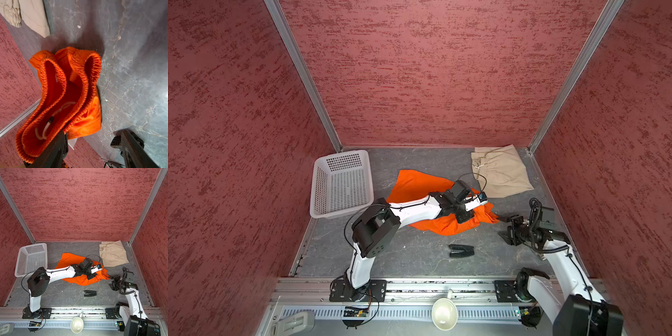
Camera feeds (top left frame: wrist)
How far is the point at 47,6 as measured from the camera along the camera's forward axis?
16.4 cm

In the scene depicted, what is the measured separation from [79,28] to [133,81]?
105mm

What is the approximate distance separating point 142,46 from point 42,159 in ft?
0.396

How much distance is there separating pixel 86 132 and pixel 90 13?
0.742 feet

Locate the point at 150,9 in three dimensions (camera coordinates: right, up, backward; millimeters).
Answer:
(54, 57, -71)

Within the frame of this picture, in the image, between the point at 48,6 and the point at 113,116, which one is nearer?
the point at 48,6

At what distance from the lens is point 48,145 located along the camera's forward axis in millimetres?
74

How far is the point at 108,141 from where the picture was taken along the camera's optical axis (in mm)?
364

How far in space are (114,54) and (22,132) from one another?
0.170m

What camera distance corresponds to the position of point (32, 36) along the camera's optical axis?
0.291 meters

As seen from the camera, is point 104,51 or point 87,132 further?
point 87,132

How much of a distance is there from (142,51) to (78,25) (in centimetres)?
9.4

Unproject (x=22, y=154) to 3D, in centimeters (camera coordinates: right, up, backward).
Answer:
(-9.3, -10.1, -15.7)

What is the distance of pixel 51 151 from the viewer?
6.8cm

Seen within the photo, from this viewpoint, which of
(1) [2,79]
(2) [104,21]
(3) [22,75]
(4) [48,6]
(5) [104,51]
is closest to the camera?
(2) [104,21]

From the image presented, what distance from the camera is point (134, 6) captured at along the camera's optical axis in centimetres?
7.8

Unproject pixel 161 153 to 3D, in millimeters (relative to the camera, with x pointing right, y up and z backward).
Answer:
(147, -123, -170)

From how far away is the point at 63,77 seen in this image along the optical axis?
15.6cm

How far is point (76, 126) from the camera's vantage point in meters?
0.206

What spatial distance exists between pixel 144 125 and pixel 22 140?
199 millimetres

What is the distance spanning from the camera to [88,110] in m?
0.191

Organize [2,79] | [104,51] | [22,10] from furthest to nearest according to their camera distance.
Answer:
[2,79] → [22,10] → [104,51]

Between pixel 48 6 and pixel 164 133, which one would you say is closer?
pixel 164 133
